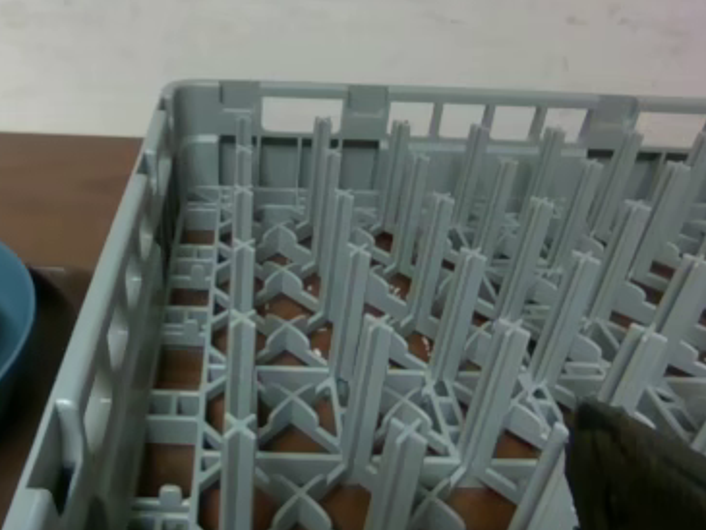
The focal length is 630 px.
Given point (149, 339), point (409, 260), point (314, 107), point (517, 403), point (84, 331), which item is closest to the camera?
point (84, 331)

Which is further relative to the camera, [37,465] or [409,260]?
[409,260]

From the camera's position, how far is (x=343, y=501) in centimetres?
27.9

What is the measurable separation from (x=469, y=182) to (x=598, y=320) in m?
0.123

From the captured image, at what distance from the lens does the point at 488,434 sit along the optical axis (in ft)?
0.934

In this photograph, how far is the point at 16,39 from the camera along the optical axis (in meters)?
0.521

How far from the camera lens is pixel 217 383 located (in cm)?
31.3

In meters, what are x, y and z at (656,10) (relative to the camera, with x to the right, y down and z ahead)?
(0.262, -0.224, 0.588)

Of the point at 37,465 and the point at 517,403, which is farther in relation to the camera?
the point at 517,403

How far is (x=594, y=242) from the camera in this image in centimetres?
45.6

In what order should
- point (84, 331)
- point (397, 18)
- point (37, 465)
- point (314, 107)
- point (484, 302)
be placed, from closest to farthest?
point (37, 465), point (84, 331), point (484, 302), point (314, 107), point (397, 18)

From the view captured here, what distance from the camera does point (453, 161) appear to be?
1.513ft

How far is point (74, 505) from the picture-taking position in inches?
7.08

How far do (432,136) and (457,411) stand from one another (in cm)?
21.9

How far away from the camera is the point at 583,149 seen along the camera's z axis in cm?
48.2

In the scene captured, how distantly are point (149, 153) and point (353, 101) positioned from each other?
0.601 feet

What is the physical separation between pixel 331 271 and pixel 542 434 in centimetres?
13.6

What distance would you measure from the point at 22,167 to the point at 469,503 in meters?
0.446

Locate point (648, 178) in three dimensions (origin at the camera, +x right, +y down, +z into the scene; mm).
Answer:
(222, -67, 519)

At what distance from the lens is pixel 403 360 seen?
349mm

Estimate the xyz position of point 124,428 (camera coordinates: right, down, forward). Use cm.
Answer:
(-9.2, 6.6, 24.5)

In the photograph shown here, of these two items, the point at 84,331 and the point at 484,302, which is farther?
the point at 484,302

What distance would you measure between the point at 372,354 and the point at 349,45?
390mm
